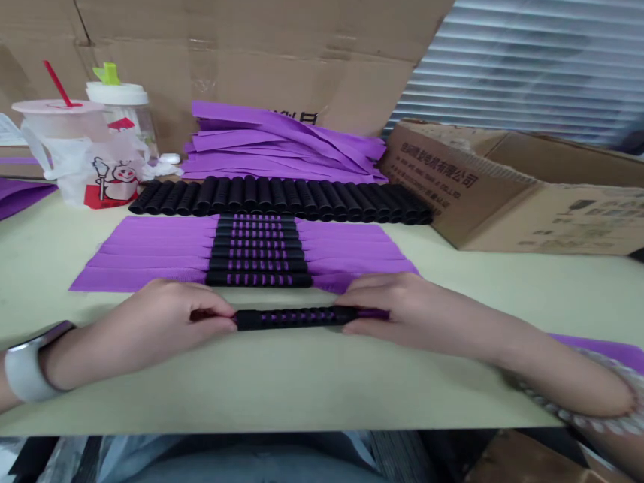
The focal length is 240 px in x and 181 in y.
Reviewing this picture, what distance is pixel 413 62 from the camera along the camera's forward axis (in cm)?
45.5

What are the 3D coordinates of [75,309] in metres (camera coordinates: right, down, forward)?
(-0.231, 0.089, 0.177)

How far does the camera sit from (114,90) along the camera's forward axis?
10.77 inches

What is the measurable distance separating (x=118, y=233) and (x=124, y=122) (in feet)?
0.75

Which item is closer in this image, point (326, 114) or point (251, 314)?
point (251, 314)

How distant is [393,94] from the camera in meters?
0.50

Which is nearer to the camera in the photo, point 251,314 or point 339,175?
point 251,314

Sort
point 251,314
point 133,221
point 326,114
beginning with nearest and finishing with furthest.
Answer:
1. point 251,314
2. point 133,221
3. point 326,114

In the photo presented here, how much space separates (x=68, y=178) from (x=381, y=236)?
463 mm

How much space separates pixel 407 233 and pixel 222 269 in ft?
1.01

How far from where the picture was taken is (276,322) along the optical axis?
219mm

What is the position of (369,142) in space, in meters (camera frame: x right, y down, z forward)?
(0.098, -0.289, 0.548)

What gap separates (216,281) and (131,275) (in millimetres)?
96

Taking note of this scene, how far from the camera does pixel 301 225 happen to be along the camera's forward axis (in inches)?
14.09

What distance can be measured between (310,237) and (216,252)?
0.13 meters

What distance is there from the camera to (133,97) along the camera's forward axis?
11.49 inches

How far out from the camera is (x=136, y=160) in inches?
11.22

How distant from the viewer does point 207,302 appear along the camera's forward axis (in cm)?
18.0

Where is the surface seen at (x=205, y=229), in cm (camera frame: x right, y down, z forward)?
(-15.7, -2.0, 29.4)

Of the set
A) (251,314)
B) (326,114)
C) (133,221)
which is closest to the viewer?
(251,314)

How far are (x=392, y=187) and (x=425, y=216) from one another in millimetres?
100

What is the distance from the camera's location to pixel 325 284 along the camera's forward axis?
0.28 meters
